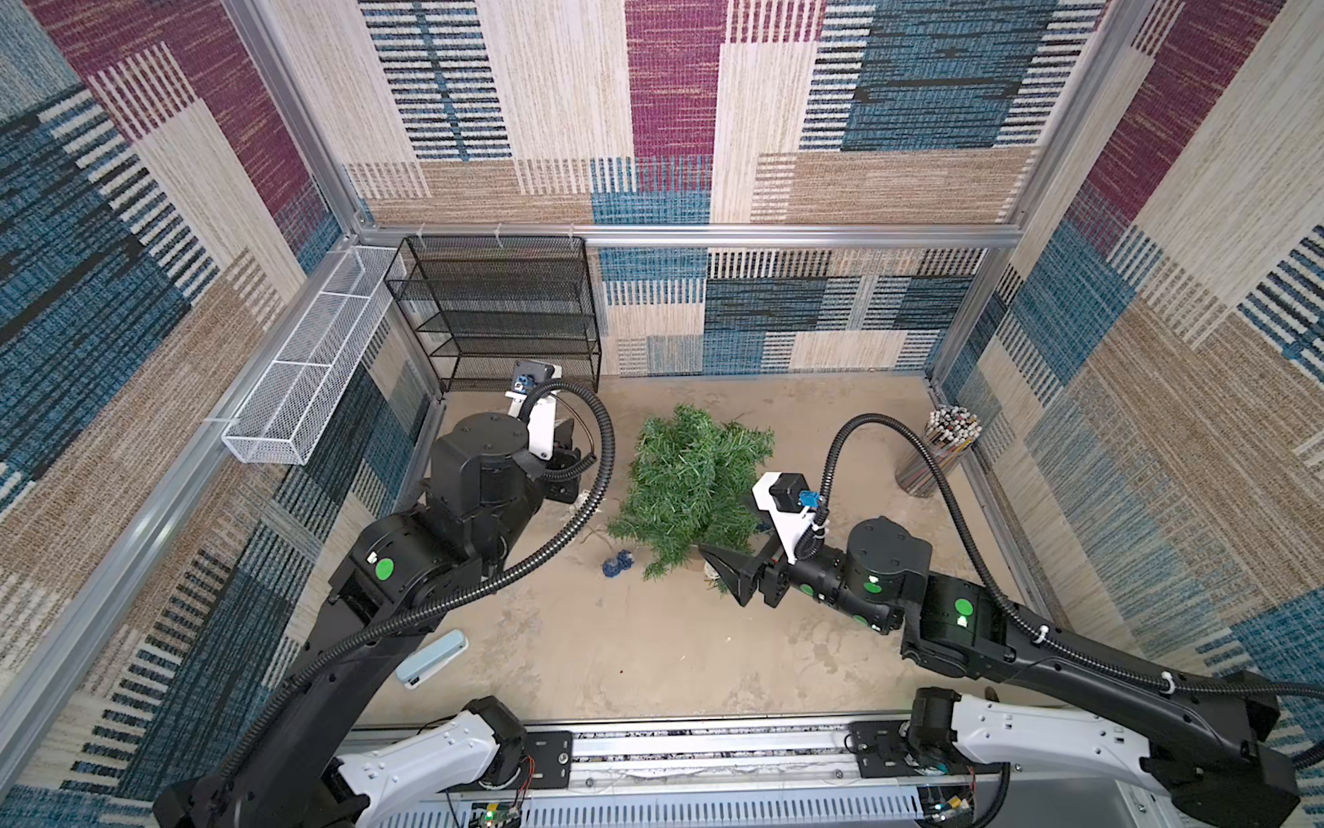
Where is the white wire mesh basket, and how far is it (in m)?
(280, 424), 0.709 m
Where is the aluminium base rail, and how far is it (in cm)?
(612, 776), 73.9 cm
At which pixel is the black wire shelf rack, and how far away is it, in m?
(488, 313), 1.131 m
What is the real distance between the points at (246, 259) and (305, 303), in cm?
9.8
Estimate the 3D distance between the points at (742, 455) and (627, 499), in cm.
17.3
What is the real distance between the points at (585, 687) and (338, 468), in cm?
56.3
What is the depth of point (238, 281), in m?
0.704
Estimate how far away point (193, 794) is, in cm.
37.0
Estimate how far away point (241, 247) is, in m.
0.708
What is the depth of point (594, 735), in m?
0.782
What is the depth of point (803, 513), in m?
0.514
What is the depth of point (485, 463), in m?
0.386
